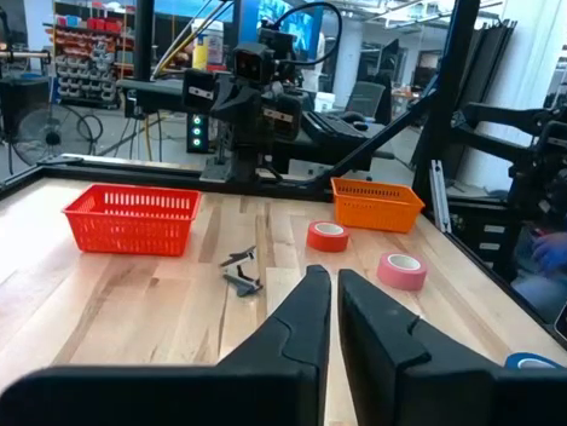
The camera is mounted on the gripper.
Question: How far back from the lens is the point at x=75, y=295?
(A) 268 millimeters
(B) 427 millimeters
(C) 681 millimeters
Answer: B

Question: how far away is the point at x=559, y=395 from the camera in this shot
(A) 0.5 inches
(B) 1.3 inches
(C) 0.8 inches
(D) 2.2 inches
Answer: B

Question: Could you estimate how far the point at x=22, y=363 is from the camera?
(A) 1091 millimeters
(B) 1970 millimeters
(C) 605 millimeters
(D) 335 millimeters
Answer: D

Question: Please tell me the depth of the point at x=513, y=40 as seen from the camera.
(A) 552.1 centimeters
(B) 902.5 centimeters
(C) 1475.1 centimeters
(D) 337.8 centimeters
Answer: D

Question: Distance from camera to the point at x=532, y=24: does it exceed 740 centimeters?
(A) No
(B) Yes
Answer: A

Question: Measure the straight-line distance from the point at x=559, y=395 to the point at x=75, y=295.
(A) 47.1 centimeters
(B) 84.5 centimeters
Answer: A

